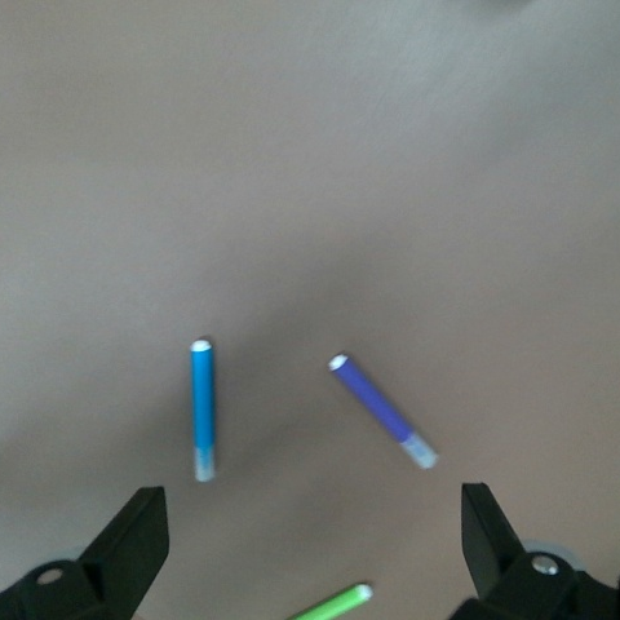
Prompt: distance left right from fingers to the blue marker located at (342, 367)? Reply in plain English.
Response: The arm's lateral step to align the jaws with the blue marker located at (342, 367) is 9 mm right.

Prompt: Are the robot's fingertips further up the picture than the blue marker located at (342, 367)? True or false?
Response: False.

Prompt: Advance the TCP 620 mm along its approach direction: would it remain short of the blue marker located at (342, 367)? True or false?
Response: False.

